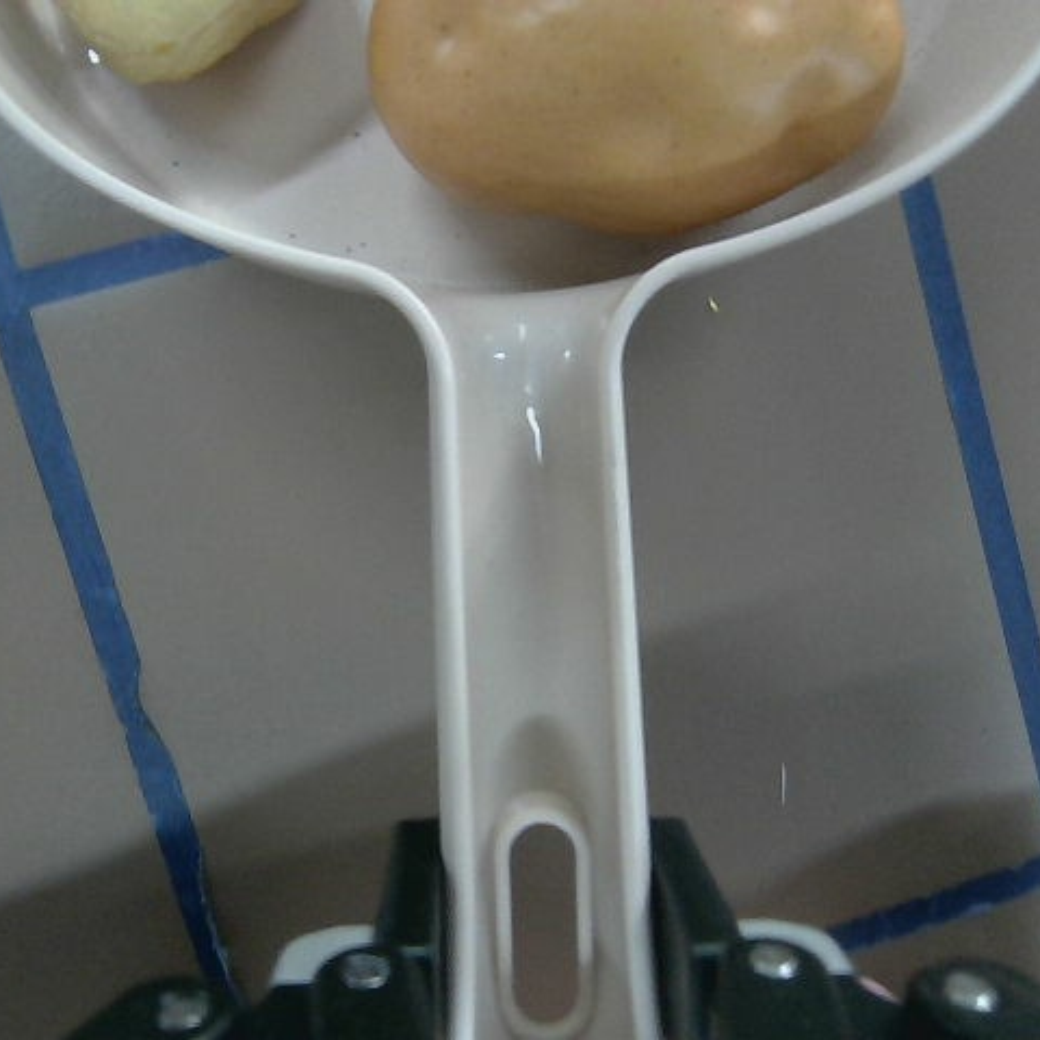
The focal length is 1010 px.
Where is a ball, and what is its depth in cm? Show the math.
Location: (633, 96)
Opposite edges: (382, 117), (882, 117)
Size in pixels = 882 - 382 = 500 px
True size ≈ 9.9 cm
Depth = focal length * true size / size in pixels = 1010 * 9.9 / 500 = 20.0 cm
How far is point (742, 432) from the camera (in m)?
0.285
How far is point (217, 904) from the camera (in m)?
0.280
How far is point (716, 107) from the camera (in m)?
0.190
